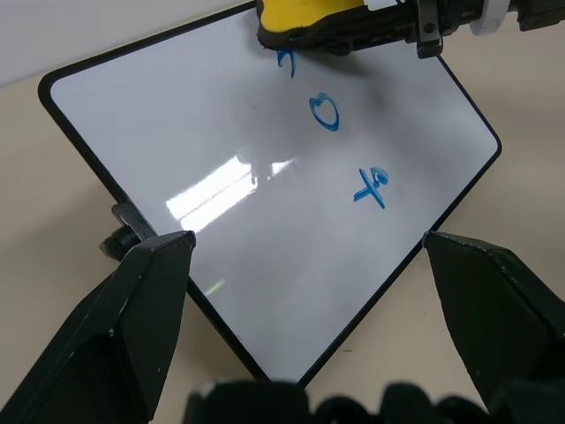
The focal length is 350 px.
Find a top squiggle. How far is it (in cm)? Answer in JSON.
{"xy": [287, 62], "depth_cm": 21.4}
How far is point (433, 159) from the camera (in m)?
0.252
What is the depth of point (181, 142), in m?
0.171
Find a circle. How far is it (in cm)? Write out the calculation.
Pixel: (324, 114)
Endpoints: (316, 95), (337, 130)
Apparent size = √((337 - 316)² + (130 - 95)²) = 41 px
Physical size ≈ 2.6 cm
Distance from the camera = focal length · physical size / apparent size = 350 · 2.6 / 41 = 22.2 cm
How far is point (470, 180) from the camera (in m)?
0.268
